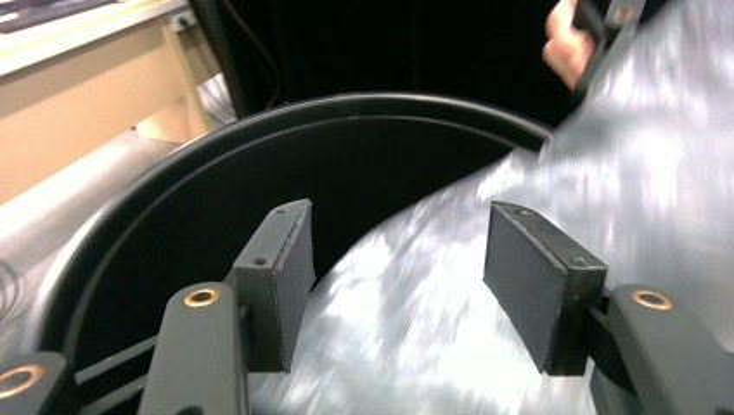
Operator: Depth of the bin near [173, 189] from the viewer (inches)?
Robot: 8.3
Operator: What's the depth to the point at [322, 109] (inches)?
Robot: 9.7
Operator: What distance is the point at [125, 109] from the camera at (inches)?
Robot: 62.0
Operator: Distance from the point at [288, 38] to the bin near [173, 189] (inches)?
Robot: 56.6
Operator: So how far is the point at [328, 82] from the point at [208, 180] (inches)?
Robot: 54.9
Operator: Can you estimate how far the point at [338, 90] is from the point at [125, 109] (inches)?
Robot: 35.6
